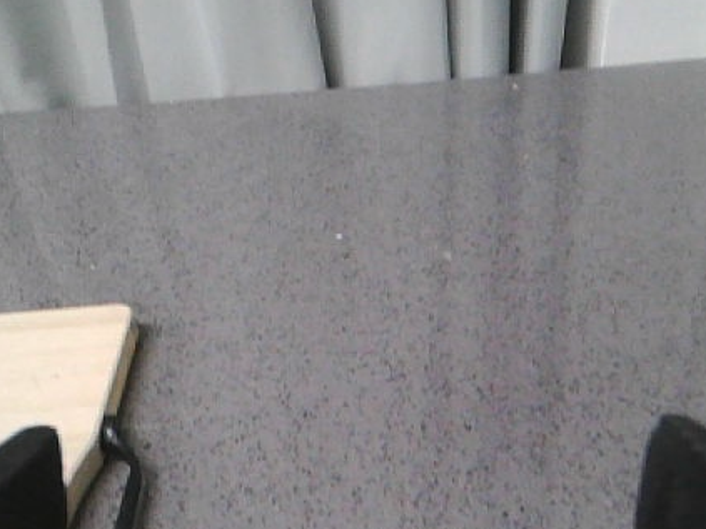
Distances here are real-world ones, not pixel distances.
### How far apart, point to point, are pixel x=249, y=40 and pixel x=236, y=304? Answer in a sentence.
Pixel x=236, y=304 lies at a distance from pixel x=249, y=40 of about 12.4 inches.

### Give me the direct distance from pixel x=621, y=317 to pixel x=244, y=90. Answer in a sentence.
In the real scene, pixel x=621, y=317 and pixel x=244, y=90 are separated by 16.4 inches, point to point.

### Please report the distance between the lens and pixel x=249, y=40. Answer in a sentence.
The distance between the camera and pixel x=249, y=40 comes out to 27.4 inches.

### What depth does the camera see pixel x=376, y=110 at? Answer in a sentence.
The image puts pixel x=376, y=110 at a depth of 26.7 inches.

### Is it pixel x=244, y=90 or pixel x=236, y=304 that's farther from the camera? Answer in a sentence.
Looking at pixel x=244, y=90 and pixel x=236, y=304, the one further back is pixel x=244, y=90.

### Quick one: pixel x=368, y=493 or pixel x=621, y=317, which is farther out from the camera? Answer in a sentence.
For pixel x=621, y=317 versus pixel x=368, y=493, the deeper object is pixel x=621, y=317.

